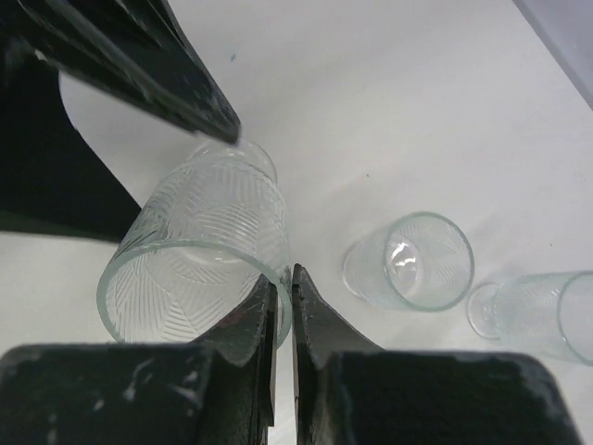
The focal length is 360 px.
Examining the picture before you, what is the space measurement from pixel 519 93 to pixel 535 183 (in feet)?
0.357

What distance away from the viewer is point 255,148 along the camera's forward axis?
351 millimetres

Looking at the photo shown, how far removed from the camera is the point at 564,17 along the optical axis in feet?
1.448

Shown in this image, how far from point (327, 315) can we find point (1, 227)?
0.151 m

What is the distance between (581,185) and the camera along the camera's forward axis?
0.409m

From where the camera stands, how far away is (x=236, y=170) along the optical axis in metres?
0.160

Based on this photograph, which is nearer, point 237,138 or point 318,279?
point 237,138

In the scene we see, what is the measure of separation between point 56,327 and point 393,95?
38.7 centimetres

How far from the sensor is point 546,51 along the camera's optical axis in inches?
17.21

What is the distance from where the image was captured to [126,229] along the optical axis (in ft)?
0.589

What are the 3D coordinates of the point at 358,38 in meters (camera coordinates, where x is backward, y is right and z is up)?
(-0.395, 0.068, 0.205)

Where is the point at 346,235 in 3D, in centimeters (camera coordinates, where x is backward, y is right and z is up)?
(-35.2, 4.9, -0.9)

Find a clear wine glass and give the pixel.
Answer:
(199, 250)

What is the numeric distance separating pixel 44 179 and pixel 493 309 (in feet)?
1.225

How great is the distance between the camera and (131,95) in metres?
0.105

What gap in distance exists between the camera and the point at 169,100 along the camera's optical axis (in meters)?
0.106

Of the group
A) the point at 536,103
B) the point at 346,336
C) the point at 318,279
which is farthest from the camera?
the point at 536,103

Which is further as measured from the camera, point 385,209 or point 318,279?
point 385,209
